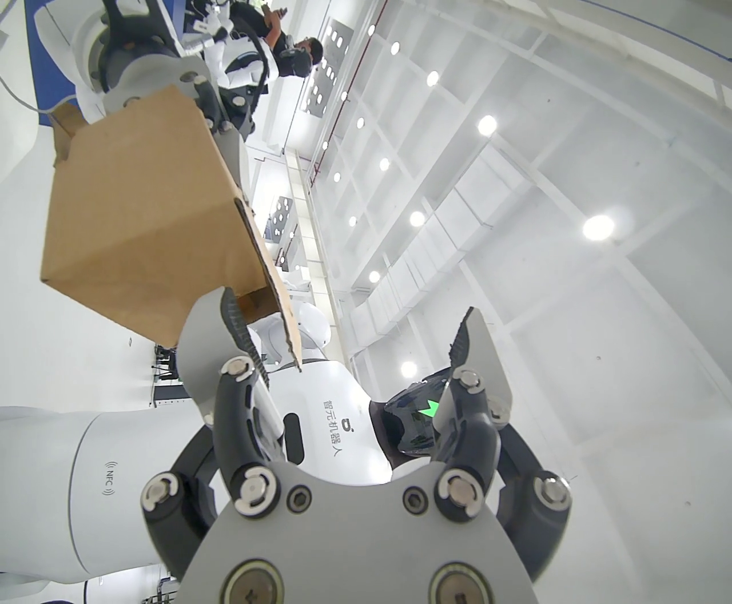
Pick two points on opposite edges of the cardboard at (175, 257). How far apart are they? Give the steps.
True size ≈ 14.1 cm
Edges: (168, 346), (188, 98)
Size in pixels = √((188 - 168)² + (346 - 98)²) = 249 px
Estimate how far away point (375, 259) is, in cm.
562.8
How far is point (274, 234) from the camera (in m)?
7.588
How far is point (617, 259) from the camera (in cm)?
266.5
